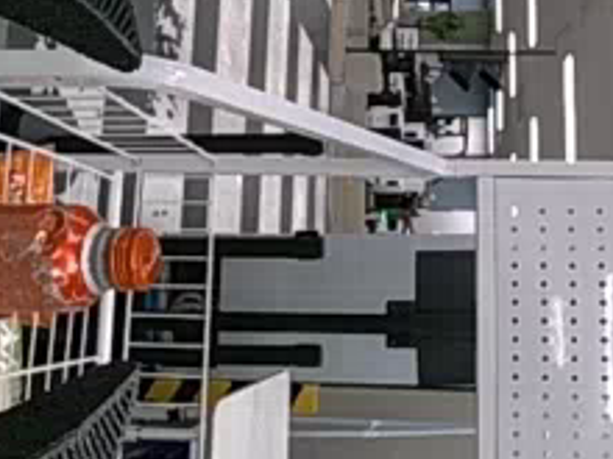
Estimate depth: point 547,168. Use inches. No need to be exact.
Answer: 21 in.
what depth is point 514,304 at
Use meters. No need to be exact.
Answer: 0.52 m.
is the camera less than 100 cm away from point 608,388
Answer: Yes.
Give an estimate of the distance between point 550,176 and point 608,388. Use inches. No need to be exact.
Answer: 8 in.
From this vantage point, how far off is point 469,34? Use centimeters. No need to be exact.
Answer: 736 cm.
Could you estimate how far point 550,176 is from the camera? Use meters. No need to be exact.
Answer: 0.52 m.
